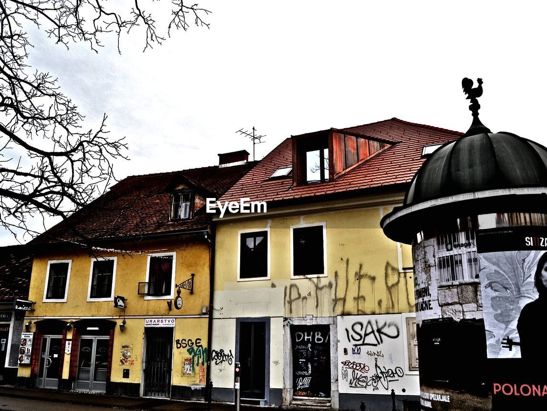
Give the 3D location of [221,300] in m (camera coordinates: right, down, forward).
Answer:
(-1.81, 3.30, 17.23)

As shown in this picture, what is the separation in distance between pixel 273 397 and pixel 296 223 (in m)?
5.58

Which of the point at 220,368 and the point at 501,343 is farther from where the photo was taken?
the point at 220,368

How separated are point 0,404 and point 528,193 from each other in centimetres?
1621

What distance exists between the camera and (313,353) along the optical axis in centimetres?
1545

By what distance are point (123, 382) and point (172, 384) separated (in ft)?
7.46

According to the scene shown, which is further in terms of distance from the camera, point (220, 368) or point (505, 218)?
point (220, 368)

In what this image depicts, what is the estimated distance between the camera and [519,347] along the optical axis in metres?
5.16

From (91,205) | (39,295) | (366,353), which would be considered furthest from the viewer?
(39,295)

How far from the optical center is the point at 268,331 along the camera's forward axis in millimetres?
16085

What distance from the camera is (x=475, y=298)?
17.9 feet

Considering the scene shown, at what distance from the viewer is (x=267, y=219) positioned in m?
17.1

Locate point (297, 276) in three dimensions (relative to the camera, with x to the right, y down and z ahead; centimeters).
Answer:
(77, 230, 1605)

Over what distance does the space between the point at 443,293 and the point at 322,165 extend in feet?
38.8

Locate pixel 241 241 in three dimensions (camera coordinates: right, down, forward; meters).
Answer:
(-1.14, 1.28, 17.51)

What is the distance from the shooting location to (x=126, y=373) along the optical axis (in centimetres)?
1832

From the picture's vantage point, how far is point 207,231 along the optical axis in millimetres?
17741

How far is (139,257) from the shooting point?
19286 millimetres

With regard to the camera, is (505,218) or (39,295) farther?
(39,295)

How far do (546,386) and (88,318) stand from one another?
18.0 metres

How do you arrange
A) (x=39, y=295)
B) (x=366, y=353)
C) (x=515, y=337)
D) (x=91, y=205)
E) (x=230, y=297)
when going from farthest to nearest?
(x=39, y=295), (x=230, y=297), (x=366, y=353), (x=91, y=205), (x=515, y=337)

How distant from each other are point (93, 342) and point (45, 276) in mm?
3865

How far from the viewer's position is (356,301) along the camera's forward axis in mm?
14865
